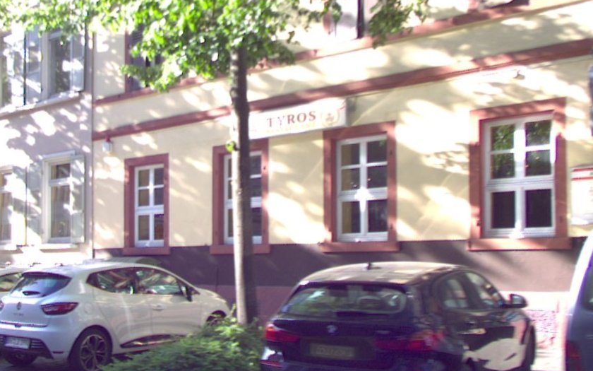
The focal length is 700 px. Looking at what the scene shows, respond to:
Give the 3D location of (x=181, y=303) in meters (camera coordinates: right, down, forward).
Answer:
(-1.71, 1.69, 10.21)

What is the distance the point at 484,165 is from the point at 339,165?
8.88 feet

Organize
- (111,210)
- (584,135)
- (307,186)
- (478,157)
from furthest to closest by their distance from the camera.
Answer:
(111,210) → (307,186) → (478,157) → (584,135)

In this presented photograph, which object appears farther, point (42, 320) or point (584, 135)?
point (584, 135)

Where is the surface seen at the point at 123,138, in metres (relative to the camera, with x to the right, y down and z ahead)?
(-4.21, -1.11, 16.81)

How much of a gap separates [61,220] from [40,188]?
40.1 inches

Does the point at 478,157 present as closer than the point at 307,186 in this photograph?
Yes

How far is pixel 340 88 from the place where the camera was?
44.9ft

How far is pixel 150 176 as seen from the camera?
16.4 metres

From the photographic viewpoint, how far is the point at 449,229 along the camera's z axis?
40.8 ft

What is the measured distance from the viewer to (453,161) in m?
12.5

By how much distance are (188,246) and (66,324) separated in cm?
694

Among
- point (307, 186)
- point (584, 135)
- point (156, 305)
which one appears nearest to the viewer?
point (156, 305)

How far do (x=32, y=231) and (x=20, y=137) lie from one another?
2.71 metres

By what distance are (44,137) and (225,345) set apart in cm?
1273

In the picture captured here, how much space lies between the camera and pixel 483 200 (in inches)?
482

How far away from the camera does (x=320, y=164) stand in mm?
13836

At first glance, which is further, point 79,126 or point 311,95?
point 79,126

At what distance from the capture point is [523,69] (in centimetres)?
1211

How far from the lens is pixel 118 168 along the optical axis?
16.8 meters

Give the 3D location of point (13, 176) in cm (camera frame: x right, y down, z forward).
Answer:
(-836, -32, 1993)

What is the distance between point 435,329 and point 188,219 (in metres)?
10.3

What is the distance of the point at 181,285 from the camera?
34.2ft
